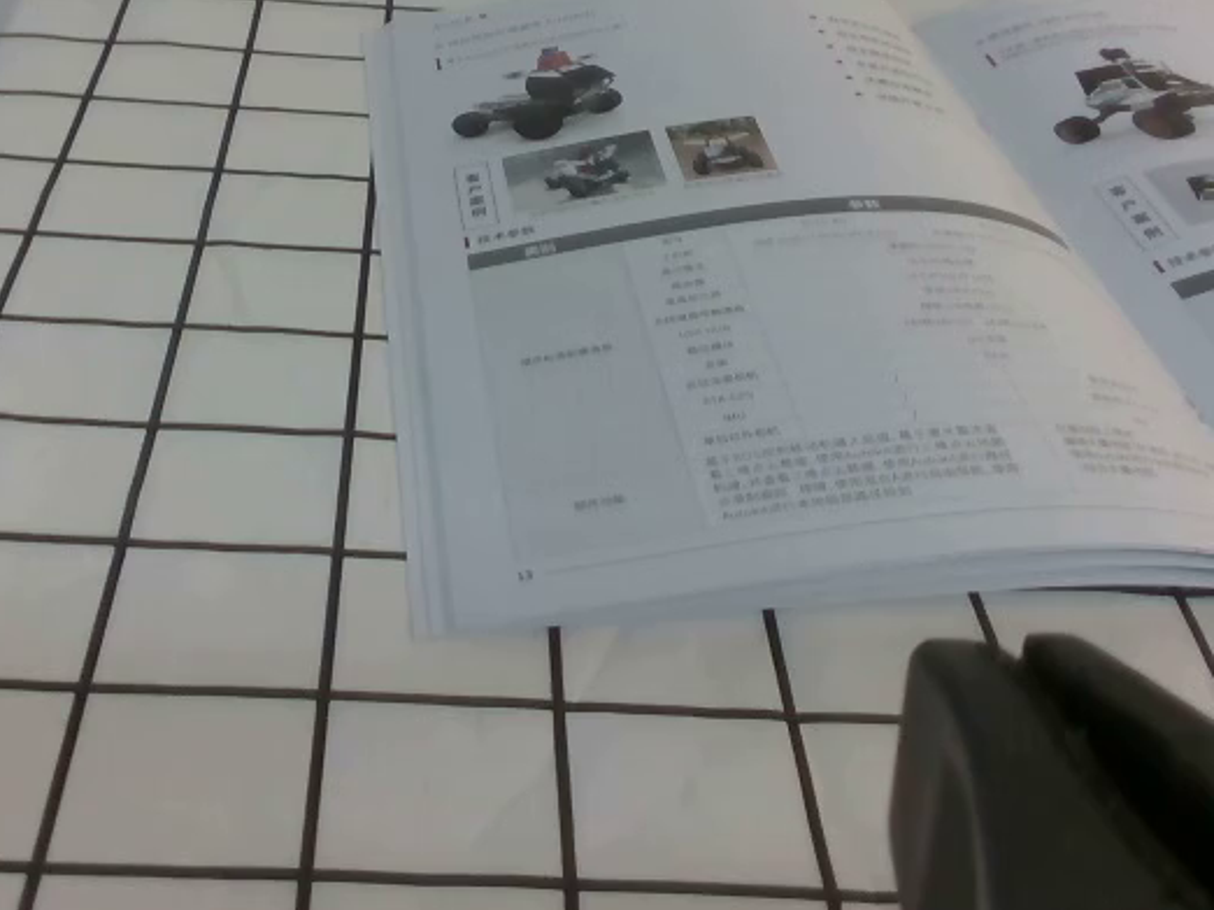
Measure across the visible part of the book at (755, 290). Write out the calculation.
True size ≈ 20.1 cm
Opposite edges: (390, 313), (1089, 270)
Size in pixels = √((1089 - 390)² + (313 - 270)²) = 700 px
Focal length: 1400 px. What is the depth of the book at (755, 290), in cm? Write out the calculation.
Depth = focal length · true size / size in pixels = 1400 · 20.1 / 700 = 40.2 cm
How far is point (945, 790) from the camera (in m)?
0.099
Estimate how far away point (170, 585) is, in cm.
30.3
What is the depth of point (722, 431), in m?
0.336
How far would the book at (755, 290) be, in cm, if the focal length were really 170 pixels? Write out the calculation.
Depth = focal length · true size / size in pixels = 170 · 20.1 / 700 = 4.9 cm
